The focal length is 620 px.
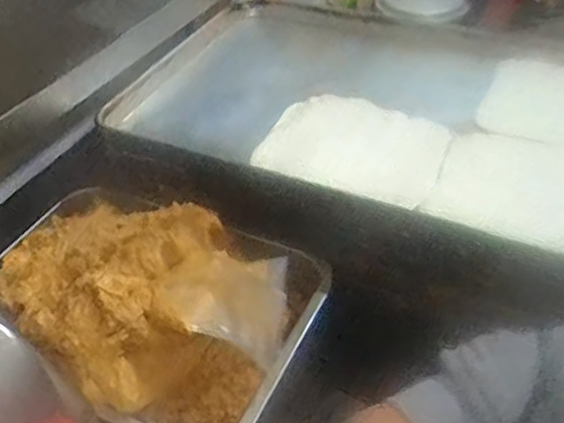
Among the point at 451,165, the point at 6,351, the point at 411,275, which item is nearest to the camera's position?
the point at 6,351

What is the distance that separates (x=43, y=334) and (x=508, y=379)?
410 millimetres

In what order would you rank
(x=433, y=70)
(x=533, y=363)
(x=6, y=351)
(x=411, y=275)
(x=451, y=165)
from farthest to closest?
(x=433, y=70) > (x=451, y=165) > (x=411, y=275) > (x=533, y=363) > (x=6, y=351)

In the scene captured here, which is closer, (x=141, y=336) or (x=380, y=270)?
(x=141, y=336)

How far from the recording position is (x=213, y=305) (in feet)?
1.736

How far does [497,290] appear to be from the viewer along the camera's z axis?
0.603 m

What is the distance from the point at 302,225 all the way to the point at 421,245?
0.122 metres

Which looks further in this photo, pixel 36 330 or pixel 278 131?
pixel 278 131

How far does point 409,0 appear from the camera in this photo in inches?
85.93

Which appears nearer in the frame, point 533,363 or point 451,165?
point 533,363

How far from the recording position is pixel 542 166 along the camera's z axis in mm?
731

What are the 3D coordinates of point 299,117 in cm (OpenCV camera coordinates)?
(2.0, -11.4, 76.2)

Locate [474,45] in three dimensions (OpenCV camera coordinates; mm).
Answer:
(272, -235, 908)

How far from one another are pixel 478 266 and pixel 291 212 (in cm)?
18.7

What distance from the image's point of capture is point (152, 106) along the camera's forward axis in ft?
2.505

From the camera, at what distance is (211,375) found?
56.5 centimetres

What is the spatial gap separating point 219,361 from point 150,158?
25.2 cm

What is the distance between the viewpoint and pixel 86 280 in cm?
54.5

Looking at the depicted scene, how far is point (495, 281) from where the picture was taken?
596mm

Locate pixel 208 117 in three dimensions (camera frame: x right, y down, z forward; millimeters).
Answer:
(-92, -118, 778)

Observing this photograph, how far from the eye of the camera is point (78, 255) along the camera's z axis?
2.012 feet

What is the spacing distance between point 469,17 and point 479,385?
2.244 metres

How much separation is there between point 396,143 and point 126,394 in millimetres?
422
